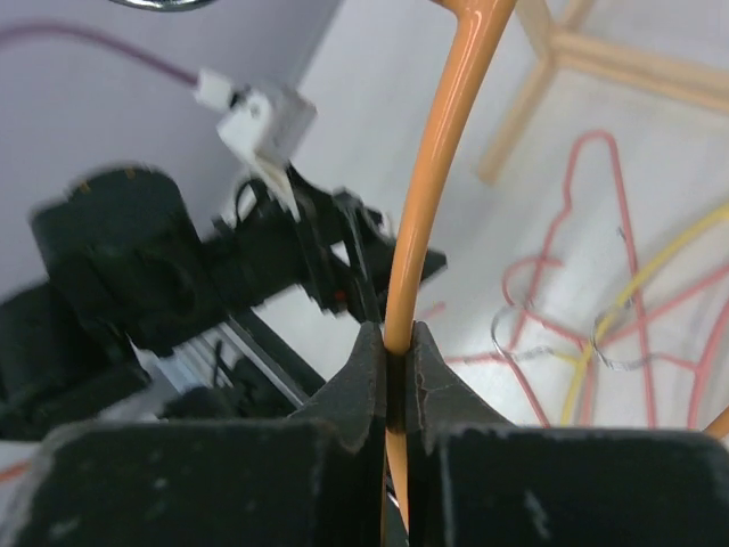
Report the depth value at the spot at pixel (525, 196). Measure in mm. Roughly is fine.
470 mm.

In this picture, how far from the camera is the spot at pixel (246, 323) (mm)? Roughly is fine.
657 mm.

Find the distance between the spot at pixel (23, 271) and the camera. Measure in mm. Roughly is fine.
628 mm.

